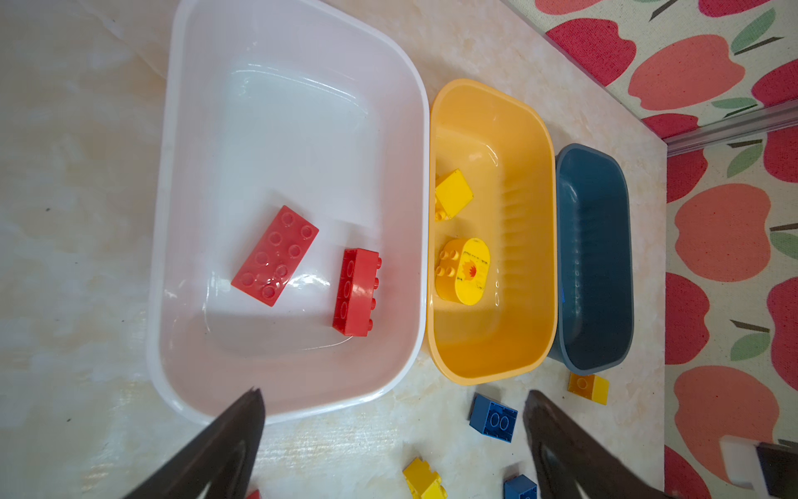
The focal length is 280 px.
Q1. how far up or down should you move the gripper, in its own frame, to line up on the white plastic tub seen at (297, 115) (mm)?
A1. 73 up

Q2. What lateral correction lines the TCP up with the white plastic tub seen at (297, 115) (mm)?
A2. 77 to the left

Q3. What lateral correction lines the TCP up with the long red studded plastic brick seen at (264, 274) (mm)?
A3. 90 to the left

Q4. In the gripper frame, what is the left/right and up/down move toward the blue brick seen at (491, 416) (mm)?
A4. 107 to the right and 199 down

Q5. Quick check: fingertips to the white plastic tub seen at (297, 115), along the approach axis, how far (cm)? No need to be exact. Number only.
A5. 19

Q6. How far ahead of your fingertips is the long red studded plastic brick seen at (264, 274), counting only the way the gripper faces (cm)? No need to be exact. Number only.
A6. 11

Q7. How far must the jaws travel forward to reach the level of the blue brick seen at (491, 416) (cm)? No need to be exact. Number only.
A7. 13

